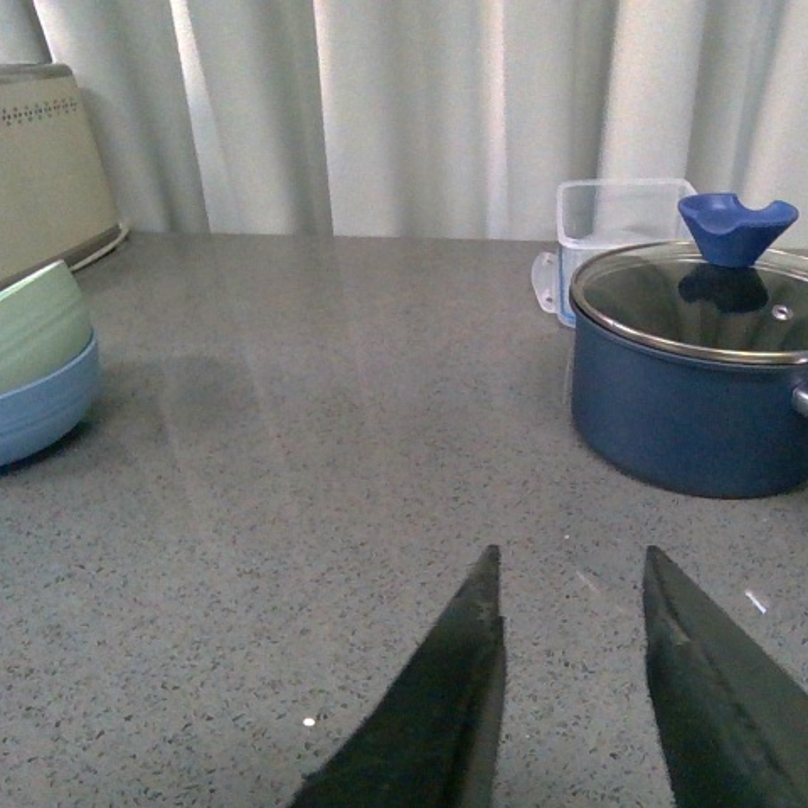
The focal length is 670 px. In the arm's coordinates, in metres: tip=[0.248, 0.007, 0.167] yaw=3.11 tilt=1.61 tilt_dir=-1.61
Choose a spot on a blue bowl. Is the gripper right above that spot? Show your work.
Blue bowl: pixel (14, 425)
Going straight down, the gripper lands: below the image
Offset right in the image ≈ -0.276 m
Offset up in the image ≈ 0.235 m
Image right, in the arm's axes = (cos(yaw), sin(yaw)) = (cos(3.11), sin(3.11)) = (-1.000, 0.032)
Image up, in the arm's axes = (-sin(yaw), cos(yaw)) = (-0.032, -1.000)
Move = offset right × image right + offset up × image up = -0.276 × (-1.000, 0.032) + 0.235 × (-0.032, -1.000) = (0.268, -0.244) m
Goal = tip + move = (0.248, 0.007) + (0.268, -0.244) = (0.516, -0.237) m
Length of the move = √(0.268² + (-0.244)²) = 0.362 m
Lined up (within 0.02 m)? 0.362 ≥ 0.02, so no
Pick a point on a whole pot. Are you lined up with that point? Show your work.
Whole pot: pixel (716, 386)
Going straight down, the gripper lands: below the image
Offset right in the image ≈ 0.091 m
Offset up in the image ≈ 0.212 m
Image right, in the arm's axes = (cos(yaw), sin(yaw)) = (cos(3.11), sin(3.11)) = (-1.000, 0.032)
Image up, in the arm's axes = (-sin(yaw), cos(yaw)) = (-0.032, -1.000)
Move = offset right × image right + offset up × image up = 0.091 × (-1.000, 0.032) + 0.212 × (-0.032, -1.000) = (-0.098, -0.209) m
Goal = tip + move = (0.248, 0.007) + (-0.098, -0.209) = (0.150, -0.202) m
Length of the move = √((-0.098)² + (-0.209)²) = 0.231 m
Lined up (within 0.02 m)? 0.231 ≥ 0.02, so no
